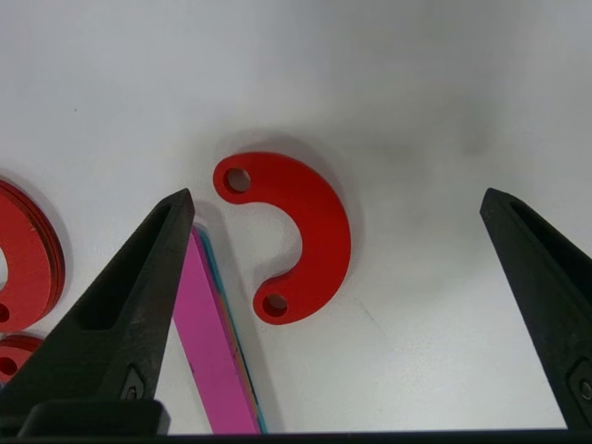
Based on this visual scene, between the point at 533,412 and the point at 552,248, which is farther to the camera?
the point at 533,412

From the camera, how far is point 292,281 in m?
0.15

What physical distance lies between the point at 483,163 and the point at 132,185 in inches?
5.22

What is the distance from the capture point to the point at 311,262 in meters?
0.15

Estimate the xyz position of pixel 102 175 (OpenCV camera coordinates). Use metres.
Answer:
(-0.078, -0.019, 0.162)

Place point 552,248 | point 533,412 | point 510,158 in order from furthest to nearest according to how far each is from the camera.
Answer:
point 533,412, point 510,158, point 552,248

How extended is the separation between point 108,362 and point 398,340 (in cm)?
11.7

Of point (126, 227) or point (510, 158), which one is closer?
point (510, 158)

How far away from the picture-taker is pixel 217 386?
6.56 inches

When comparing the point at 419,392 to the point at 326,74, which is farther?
the point at 419,392

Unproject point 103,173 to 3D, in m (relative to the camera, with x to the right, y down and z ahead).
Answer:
(-0.077, -0.019, 0.161)

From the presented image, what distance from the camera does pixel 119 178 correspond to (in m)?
0.16

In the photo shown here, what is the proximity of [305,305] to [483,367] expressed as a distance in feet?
0.25

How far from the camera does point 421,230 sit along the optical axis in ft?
0.48

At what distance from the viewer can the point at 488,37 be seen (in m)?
0.13

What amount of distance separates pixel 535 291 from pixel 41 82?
0.18 meters

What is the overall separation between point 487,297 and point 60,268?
6.91 inches

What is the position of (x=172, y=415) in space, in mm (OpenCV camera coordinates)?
(-57, 91, 188)

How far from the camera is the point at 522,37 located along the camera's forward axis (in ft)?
0.41

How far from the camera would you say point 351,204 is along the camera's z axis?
0.484 feet

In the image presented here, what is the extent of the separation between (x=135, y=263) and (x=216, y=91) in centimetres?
7.6

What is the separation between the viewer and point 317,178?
0.467ft

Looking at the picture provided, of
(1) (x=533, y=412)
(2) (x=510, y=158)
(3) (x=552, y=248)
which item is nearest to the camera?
(3) (x=552, y=248)
